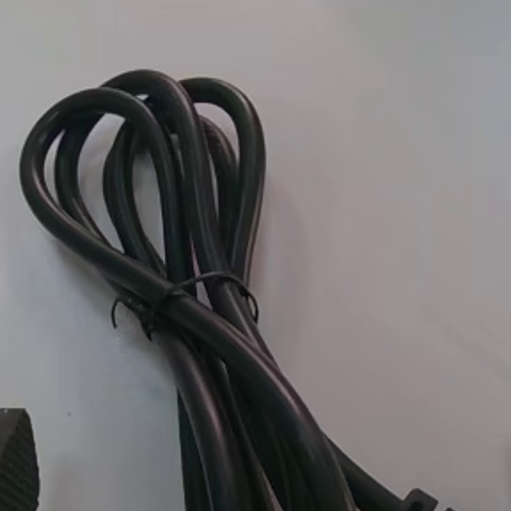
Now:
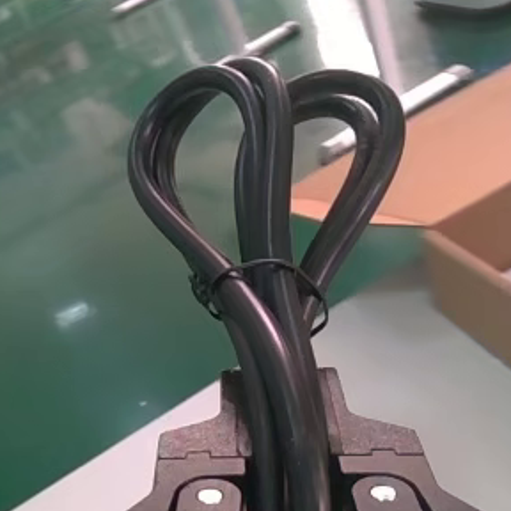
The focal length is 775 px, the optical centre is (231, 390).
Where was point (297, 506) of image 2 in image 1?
moved
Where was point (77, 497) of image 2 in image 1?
out of view
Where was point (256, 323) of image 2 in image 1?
moved
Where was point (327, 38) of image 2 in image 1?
out of view
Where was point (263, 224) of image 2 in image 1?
moved
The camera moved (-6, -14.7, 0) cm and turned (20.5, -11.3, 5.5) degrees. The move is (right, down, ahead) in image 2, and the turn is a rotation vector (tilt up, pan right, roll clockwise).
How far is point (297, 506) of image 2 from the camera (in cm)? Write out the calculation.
Match in image 1: it moved, so can't triangulate
Depth by eye ≈ 12.9 cm
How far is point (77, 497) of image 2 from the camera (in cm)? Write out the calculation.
Match in image 1: out of view, so can't triangulate
Depth by eye ≈ 42.3 cm
